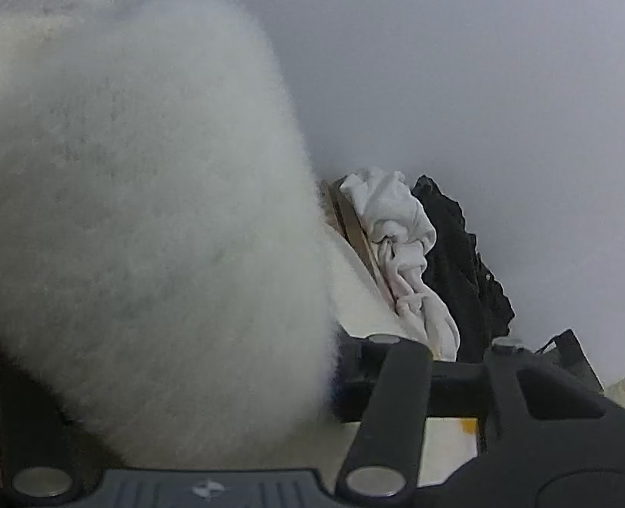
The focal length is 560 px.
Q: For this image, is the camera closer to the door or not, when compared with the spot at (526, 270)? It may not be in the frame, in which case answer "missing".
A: missing
